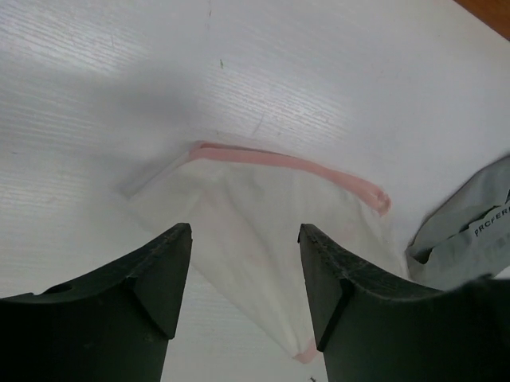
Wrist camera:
the pink hem at pixel x=365, y=190 offset from the gripper tips along pointing direction	9.5 cm
measured depth of the grey cloth at pixel x=460, y=244	33.9 cm
the pink hem at pixel x=365, y=190 left/right of gripper	right
end effector lateral offset to the grey cloth at pixel x=460, y=244	23.0 cm right
